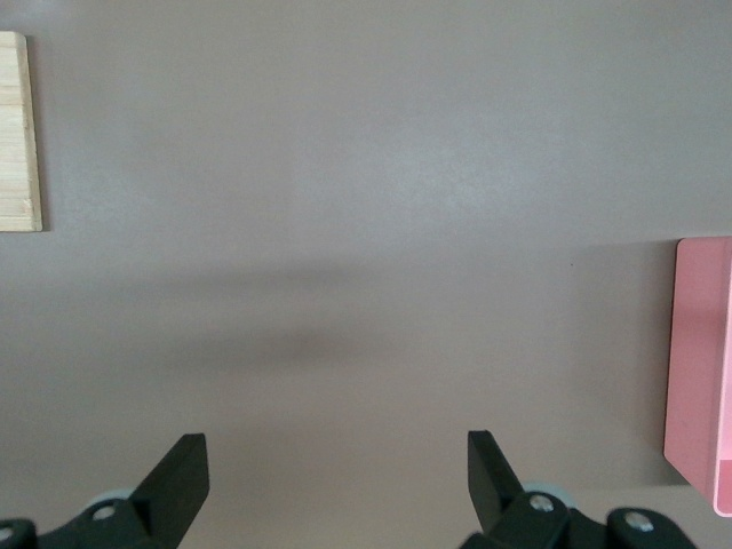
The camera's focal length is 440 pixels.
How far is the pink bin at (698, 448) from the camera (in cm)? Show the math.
Physical size ≈ 29.8 cm
Opposite edges: (698, 238), (698, 490)
Apparent size = 490 - 238 = 252 px
Distance = focal length × physical size / apparent size = 440 × 29.8 / 252 = 52.0 cm
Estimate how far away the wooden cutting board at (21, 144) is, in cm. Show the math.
Physical size ≈ 23.3 cm
Opposite edges: (21, 34), (21, 230)
Apparent size = 230 - 34 = 196 px
Distance = focal length × physical size / apparent size = 440 × 23.3 / 196 = 52.3 cm
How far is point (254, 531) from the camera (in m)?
0.61
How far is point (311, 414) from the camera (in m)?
0.59
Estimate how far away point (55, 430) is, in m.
0.60
